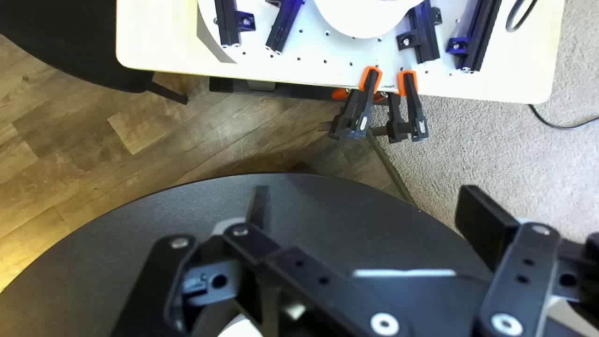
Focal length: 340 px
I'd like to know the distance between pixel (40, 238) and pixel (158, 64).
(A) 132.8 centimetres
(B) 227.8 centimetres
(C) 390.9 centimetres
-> A
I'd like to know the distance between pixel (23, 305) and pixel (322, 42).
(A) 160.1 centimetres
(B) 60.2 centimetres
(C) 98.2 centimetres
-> B
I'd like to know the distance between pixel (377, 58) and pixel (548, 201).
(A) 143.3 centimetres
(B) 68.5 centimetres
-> A
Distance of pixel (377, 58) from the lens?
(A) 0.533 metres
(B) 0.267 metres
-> A
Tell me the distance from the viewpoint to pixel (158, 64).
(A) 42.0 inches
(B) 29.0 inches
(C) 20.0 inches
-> C
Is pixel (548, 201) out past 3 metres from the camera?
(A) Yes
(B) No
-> B
